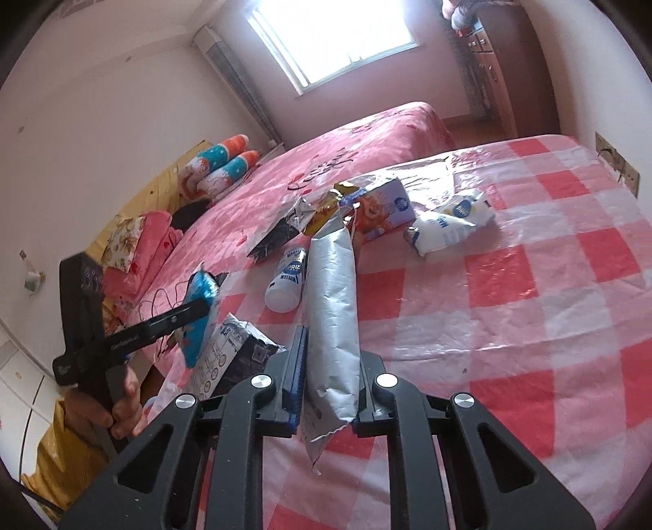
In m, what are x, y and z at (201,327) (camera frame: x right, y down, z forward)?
(-0.122, 0.055, 0.215)

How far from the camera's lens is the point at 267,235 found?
340mm

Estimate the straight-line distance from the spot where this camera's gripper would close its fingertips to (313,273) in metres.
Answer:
0.036

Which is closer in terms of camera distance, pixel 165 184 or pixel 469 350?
pixel 469 350

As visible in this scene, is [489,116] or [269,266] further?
[489,116]

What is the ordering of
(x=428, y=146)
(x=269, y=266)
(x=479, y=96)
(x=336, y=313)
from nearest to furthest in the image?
(x=336, y=313)
(x=269, y=266)
(x=428, y=146)
(x=479, y=96)

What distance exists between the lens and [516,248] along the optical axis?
0.558 feet

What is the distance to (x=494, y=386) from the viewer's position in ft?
0.379

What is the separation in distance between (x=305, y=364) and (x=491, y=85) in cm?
199.7

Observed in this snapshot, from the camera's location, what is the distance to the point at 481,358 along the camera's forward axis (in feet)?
0.436

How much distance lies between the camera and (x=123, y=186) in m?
1.595

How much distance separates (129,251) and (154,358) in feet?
3.401

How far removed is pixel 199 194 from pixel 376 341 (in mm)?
2191

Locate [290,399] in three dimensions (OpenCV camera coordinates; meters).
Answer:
(-0.012, 0.042, 0.074)

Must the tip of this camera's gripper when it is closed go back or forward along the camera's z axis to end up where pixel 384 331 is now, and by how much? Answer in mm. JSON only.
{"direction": "forward", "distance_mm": 62}

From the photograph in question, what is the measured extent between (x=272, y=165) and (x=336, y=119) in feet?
3.885

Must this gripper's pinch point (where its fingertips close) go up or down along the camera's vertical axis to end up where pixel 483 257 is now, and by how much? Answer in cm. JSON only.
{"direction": "up", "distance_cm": 4.7}

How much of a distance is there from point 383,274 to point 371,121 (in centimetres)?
138.7

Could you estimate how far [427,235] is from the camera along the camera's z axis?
21.0cm

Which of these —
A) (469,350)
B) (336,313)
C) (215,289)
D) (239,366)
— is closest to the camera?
(336,313)

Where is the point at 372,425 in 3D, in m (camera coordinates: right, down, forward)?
(0.013, 0.046, 0.064)

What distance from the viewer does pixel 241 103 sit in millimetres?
2515

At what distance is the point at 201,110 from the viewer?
217.5 centimetres

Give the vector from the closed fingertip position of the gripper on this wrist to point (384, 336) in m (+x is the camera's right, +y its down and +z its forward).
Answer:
(0.043, 0.015, 0.058)

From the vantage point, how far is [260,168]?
2.016 metres

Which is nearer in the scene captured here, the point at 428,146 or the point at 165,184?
the point at 428,146

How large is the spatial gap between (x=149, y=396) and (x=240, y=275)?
1675 mm
